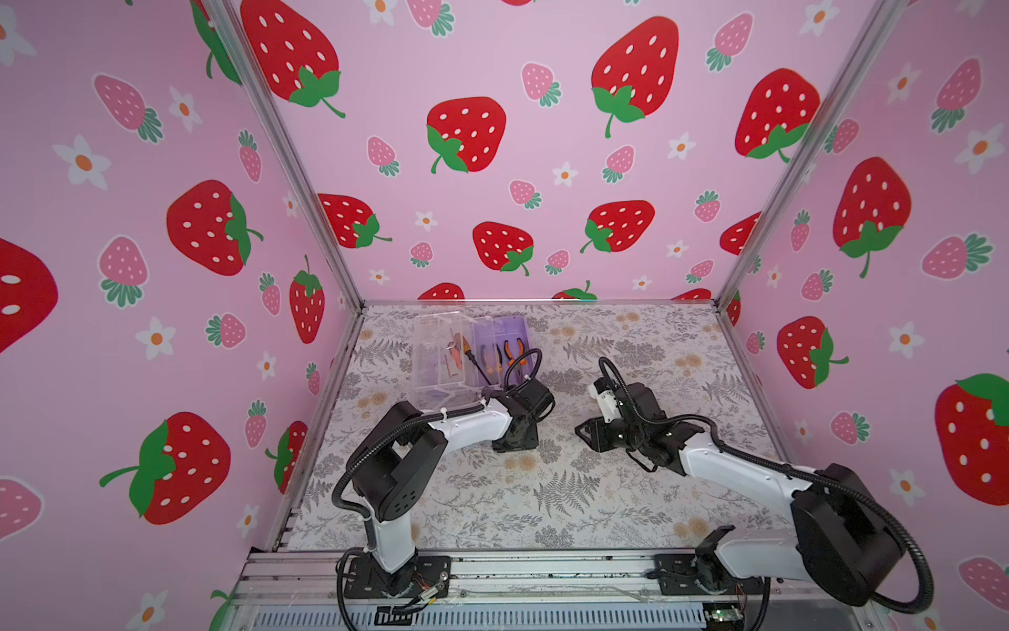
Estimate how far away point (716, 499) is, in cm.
85.8
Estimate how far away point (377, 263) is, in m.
1.149
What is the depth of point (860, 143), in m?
0.778
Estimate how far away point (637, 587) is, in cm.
74.7
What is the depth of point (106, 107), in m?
0.515
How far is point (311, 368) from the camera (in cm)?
102.2
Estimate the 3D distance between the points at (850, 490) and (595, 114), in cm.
81.5
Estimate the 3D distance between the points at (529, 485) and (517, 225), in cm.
67.7
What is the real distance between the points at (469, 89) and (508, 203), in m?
0.270
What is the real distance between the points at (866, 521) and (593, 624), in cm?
49.0
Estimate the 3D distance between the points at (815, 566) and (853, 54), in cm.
93.0
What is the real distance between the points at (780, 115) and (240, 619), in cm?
150.8
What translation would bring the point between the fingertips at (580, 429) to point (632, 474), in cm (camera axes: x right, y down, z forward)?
12.3, 10.6, 1.4
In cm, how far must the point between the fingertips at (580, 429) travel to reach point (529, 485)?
17.1
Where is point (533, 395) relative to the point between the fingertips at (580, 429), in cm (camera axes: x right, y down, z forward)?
-11.1, -9.7, -12.0
